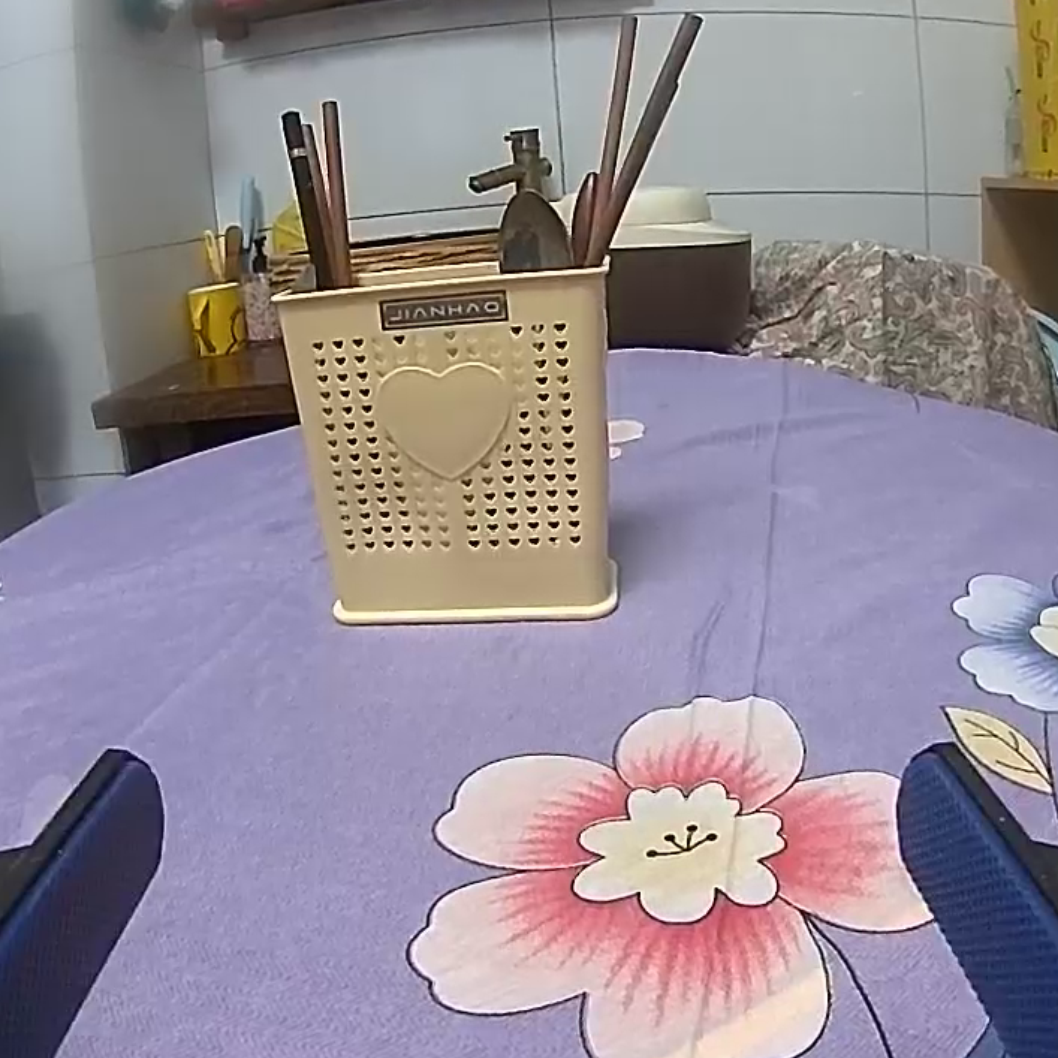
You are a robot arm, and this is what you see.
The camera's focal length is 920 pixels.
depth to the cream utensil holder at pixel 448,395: 38.0 centimetres.
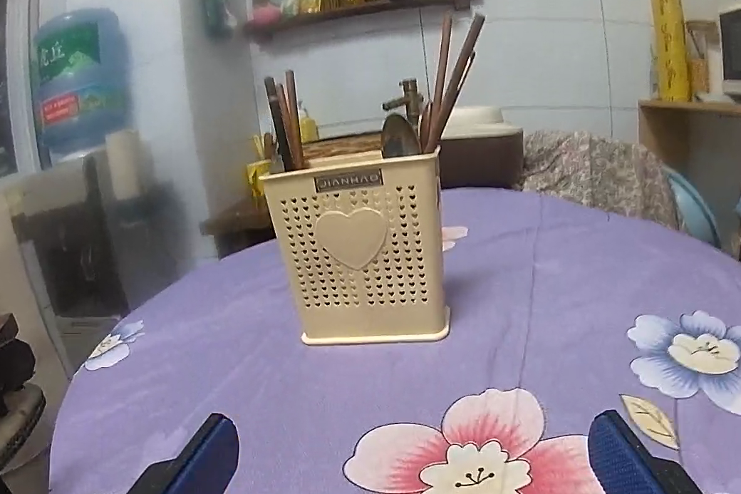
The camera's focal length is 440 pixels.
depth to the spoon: 35.7 centimetres.
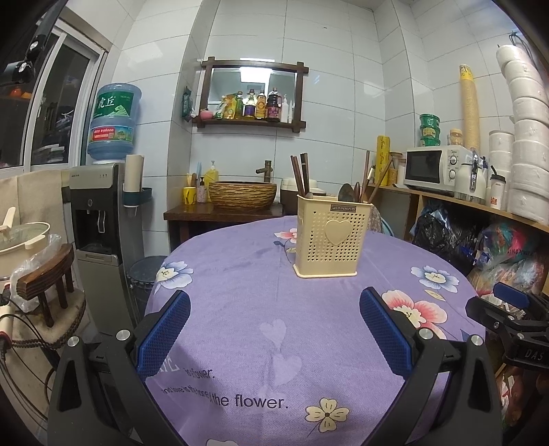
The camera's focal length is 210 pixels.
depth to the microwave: 88.0 centimetres.
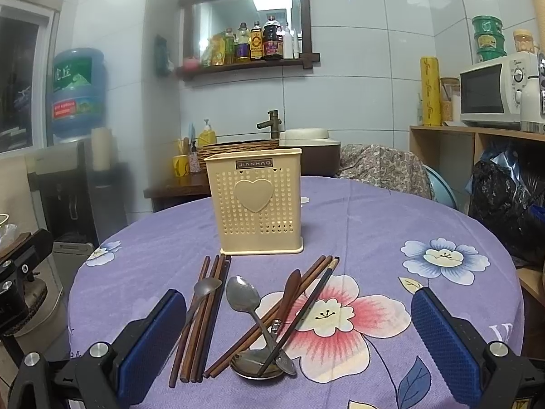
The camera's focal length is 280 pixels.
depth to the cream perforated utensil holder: 39.6 centimetres.
